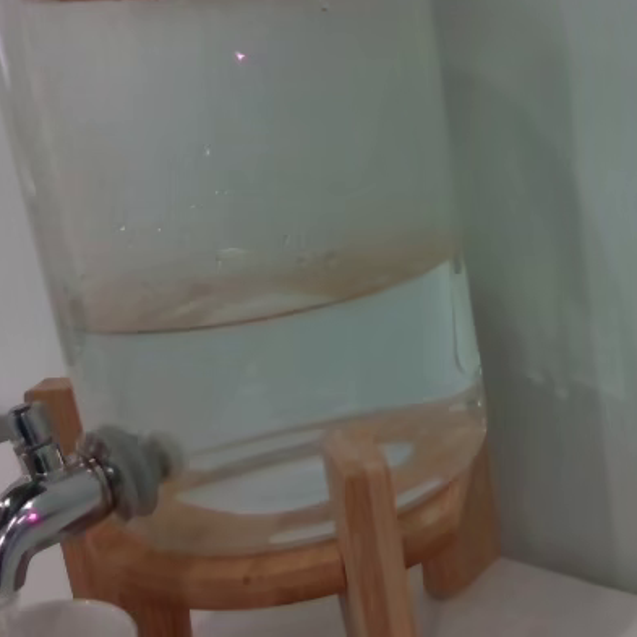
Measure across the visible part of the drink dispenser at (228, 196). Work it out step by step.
Physical size: about 14.2 cm
Edges: (30, 218), (449, 172)
Size in the image = sqrt((449 - 30)^2 + (218 - 172)^2) = 422 px
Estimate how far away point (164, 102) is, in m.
0.299
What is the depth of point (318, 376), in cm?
32.1
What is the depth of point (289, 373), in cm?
31.8
